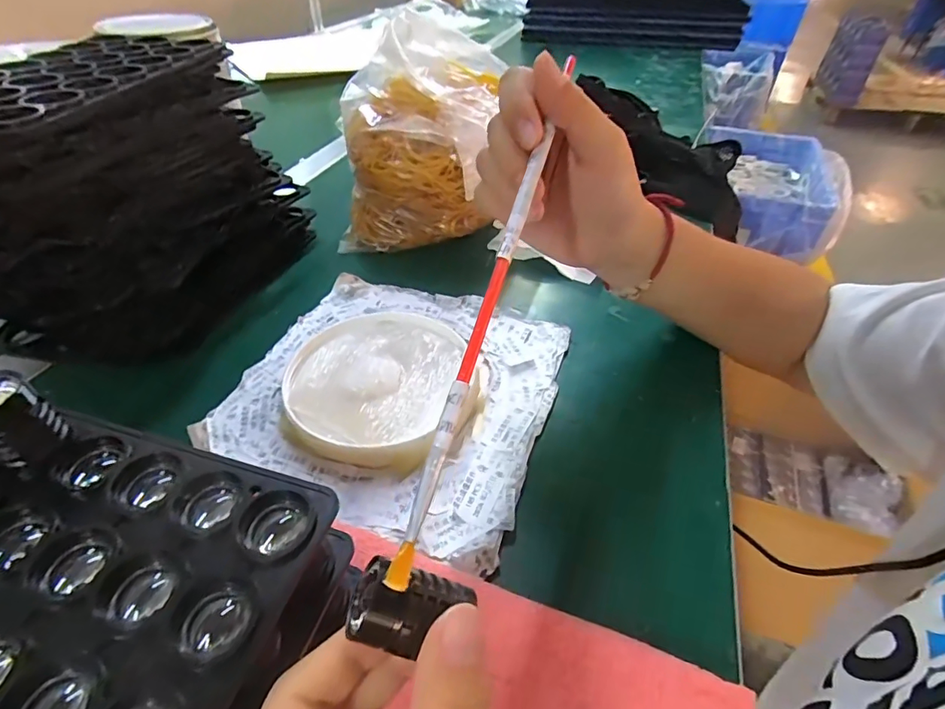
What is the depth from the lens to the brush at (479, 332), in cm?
18.7
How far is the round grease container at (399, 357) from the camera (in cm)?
31.4
